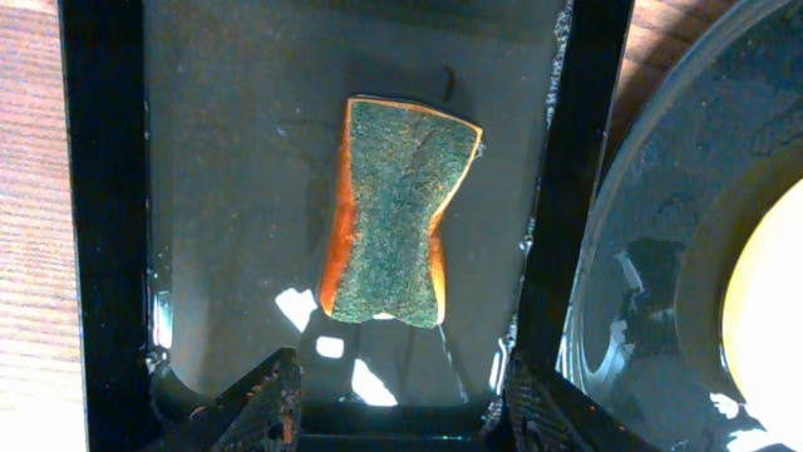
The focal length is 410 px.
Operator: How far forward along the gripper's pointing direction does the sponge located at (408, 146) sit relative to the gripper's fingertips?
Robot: 84 millimeters
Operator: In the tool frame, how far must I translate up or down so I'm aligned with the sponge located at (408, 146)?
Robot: up: 31 millimeters
